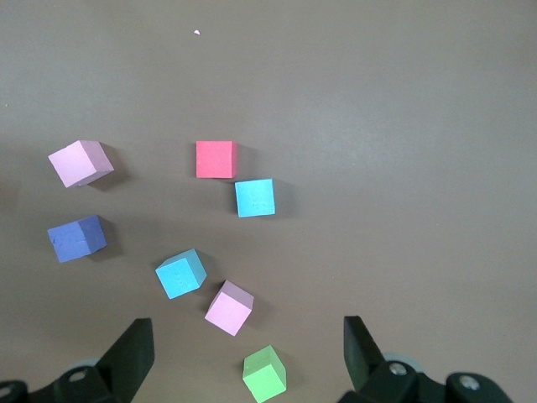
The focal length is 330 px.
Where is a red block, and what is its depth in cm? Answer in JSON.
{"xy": [215, 155], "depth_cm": 53.1}
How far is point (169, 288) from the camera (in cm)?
55.5
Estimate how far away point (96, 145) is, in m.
0.571
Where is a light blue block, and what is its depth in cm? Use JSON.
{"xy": [256, 201], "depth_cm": 54.0}
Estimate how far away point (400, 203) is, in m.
0.589
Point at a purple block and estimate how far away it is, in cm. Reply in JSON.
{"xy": [232, 306], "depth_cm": 56.9}
